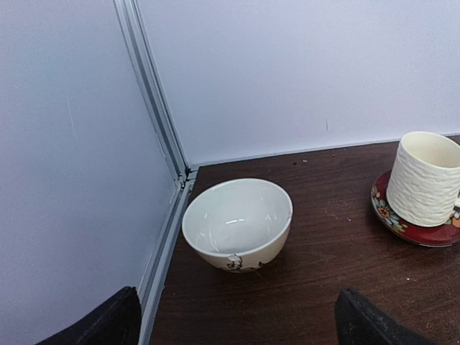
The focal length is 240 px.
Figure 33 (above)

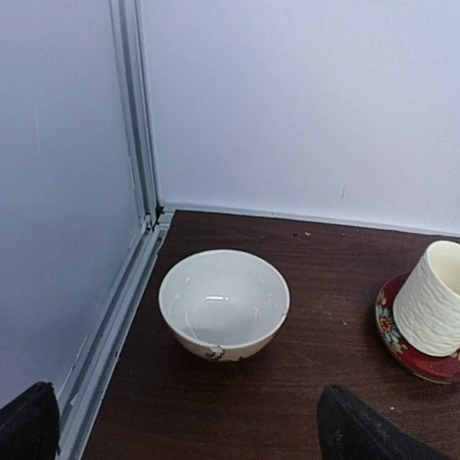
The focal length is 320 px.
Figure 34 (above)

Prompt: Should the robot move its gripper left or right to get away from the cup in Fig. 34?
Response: Left

